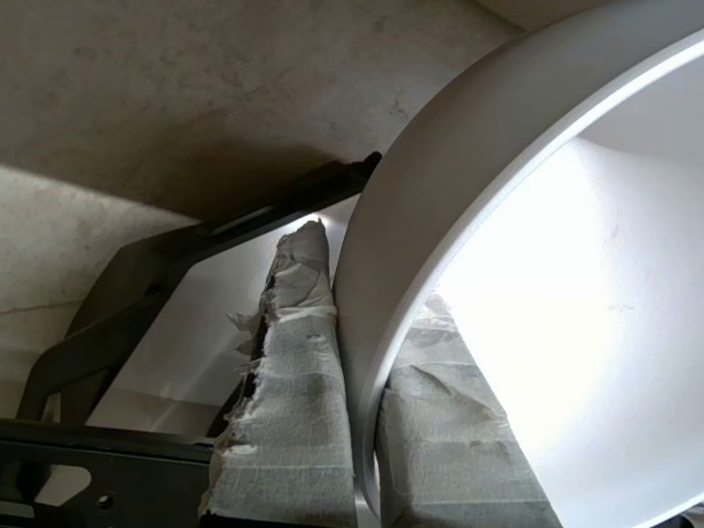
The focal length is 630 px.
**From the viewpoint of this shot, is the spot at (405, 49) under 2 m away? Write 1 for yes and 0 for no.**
1

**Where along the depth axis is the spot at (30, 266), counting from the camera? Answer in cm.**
61.1 cm

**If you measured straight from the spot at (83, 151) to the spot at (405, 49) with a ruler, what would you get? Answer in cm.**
36.6 cm

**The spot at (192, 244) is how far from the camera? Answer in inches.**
18.5 in

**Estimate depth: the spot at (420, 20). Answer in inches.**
27.8 in

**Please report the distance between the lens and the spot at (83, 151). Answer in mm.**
599 mm

